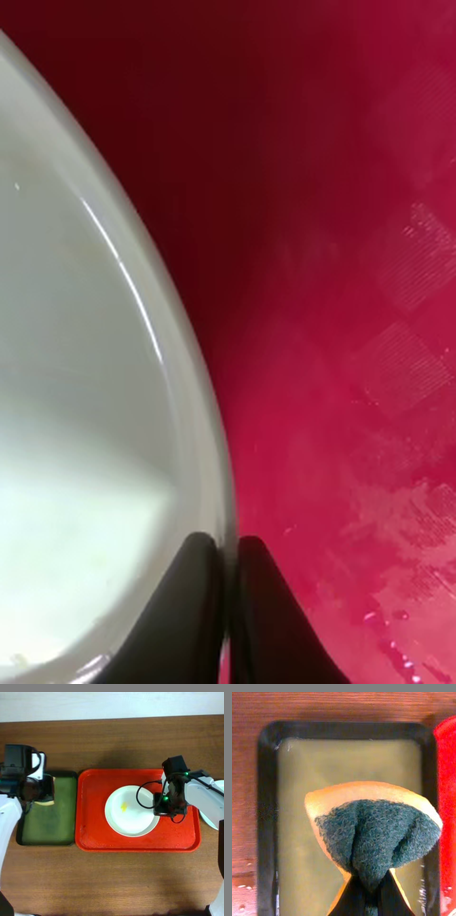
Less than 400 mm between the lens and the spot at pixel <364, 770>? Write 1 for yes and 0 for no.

1

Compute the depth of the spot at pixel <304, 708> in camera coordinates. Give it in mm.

258 mm

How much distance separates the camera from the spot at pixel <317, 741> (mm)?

250 mm

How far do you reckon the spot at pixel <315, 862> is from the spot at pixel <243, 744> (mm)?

167 mm

